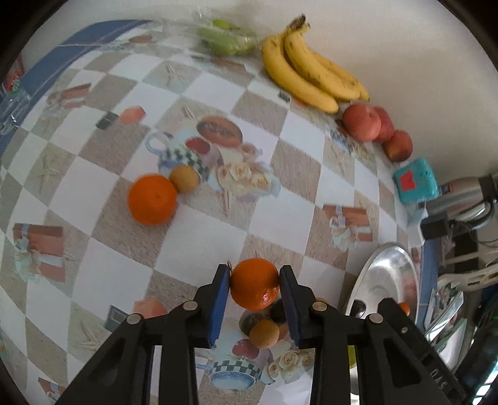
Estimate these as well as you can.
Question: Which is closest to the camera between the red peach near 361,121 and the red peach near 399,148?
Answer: red peach near 361,121

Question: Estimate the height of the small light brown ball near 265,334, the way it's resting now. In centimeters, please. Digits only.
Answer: 2.1

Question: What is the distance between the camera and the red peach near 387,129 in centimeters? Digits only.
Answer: 28.5

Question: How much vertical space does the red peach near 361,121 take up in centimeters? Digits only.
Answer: 5.3

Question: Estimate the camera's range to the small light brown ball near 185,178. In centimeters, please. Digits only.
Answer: 14.6

